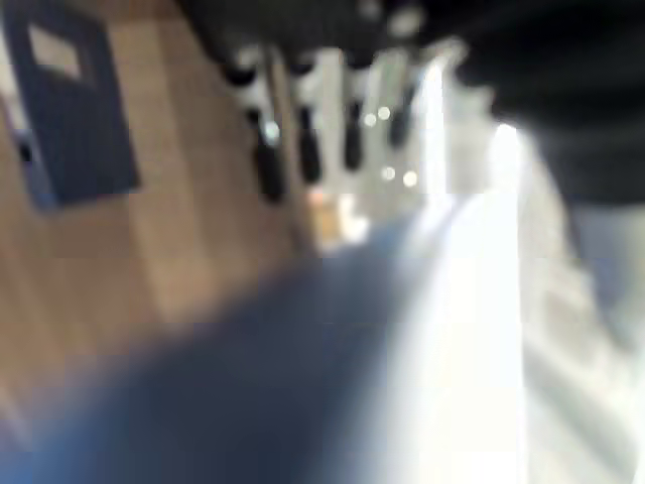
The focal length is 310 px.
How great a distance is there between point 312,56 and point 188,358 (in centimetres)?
9.3

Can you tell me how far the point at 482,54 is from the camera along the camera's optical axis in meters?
0.08

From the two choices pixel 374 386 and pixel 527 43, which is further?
pixel 374 386

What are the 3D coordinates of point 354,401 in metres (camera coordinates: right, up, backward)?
(0.008, -0.045, -0.100)

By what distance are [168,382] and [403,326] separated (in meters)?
0.08

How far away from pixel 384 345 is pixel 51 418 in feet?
0.40

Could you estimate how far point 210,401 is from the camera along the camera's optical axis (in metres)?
0.09

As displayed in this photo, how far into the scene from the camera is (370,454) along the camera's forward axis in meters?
0.09

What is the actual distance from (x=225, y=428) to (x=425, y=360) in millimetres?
86

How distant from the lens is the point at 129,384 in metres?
0.11

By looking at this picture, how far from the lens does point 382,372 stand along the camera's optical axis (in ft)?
0.37

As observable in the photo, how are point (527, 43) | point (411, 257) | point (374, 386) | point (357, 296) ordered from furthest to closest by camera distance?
point (411, 257), point (357, 296), point (374, 386), point (527, 43)

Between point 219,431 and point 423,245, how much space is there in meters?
0.20

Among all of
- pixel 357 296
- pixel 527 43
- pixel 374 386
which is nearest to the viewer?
pixel 527 43

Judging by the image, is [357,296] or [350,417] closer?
[350,417]

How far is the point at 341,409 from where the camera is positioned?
0.10 metres

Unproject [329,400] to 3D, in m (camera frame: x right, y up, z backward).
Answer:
(0.000, -0.043, -0.096)

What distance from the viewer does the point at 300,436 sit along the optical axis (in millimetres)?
88

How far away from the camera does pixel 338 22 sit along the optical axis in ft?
0.25

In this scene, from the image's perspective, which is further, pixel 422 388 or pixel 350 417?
pixel 422 388

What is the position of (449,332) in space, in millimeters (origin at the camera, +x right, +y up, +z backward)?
(71, -43, -188)

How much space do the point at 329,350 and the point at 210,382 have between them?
0.119 feet

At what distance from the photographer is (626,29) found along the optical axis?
3.51 inches
